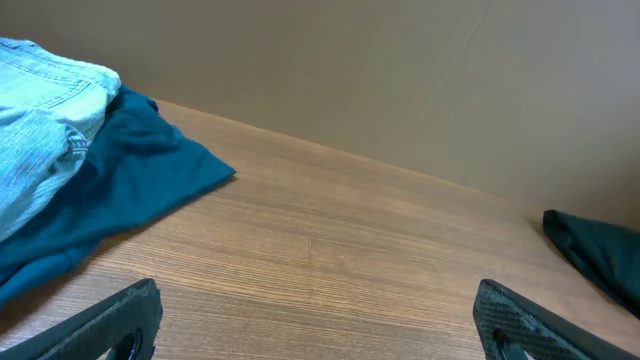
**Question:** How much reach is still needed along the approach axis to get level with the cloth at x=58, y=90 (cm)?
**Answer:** 32.0

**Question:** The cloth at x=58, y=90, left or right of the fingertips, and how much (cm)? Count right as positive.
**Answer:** -31.4

